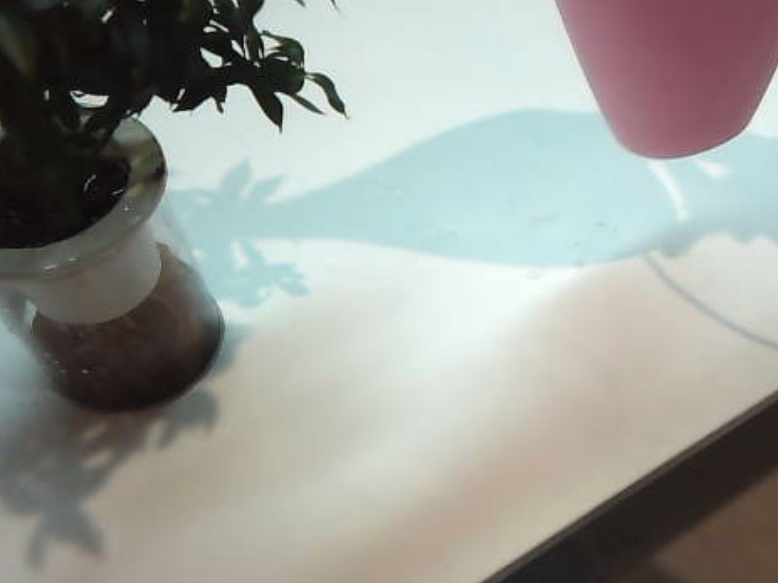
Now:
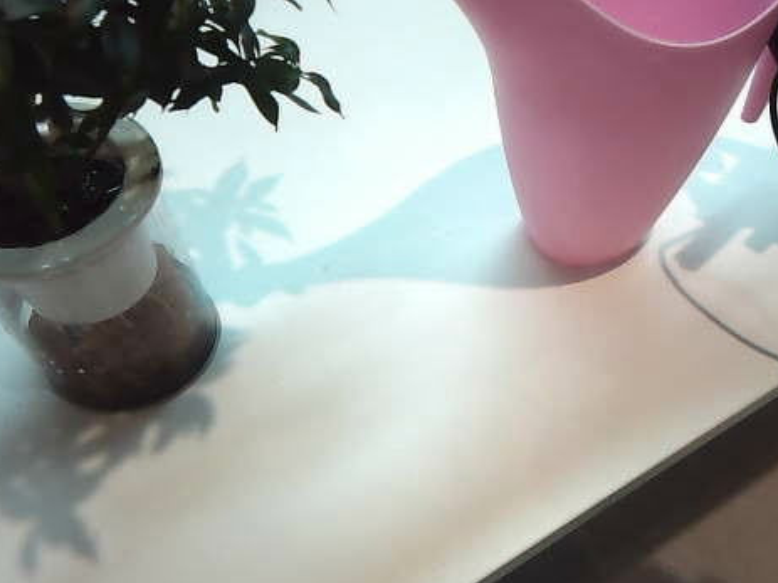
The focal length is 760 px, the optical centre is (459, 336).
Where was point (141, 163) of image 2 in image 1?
[145, 164]
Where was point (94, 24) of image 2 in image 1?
[103, 20]
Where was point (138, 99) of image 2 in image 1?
[144, 98]
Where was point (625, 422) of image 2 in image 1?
[629, 422]
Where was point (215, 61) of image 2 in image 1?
[220, 61]
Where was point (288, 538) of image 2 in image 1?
[291, 537]
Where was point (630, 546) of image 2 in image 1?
[632, 547]
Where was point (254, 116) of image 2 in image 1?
[258, 117]
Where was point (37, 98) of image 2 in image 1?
[46, 94]
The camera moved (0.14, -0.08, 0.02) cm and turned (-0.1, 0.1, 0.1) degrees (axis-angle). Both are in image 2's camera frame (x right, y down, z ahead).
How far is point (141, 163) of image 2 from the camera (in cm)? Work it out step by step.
Same point in image 1: (145, 164)
Lens distortion: small
Without the rotation = (145, 164) rotated by (0.1, -0.1, -0.1) degrees = (143, 163)
Shift in x = 143 - 141 = 2 px, too small to triangulate
Depth by eye ≈ 36.2 cm
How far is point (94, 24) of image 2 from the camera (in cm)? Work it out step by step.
Same point in image 1: (103, 20)
Lens distortion: small
Without the rotation = (103, 20) rotated by (0.1, -0.1, -0.1) degrees = (101, 19)
Shift in x = 101 - 94 = 7 px, too small to triangulate
Depth by eye ≈ 30.0 cm
